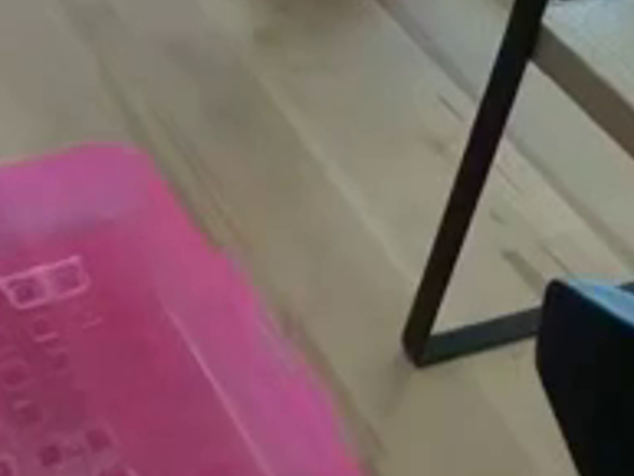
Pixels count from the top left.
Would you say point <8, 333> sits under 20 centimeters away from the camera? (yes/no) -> no
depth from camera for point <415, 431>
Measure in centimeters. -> 38.3 centimeters
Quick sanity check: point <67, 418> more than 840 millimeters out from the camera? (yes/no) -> no
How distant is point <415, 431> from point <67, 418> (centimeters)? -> 11.8 centimeters
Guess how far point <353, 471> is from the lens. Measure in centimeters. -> 34.2 centimeters
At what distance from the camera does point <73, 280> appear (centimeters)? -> 39.6 centimeters
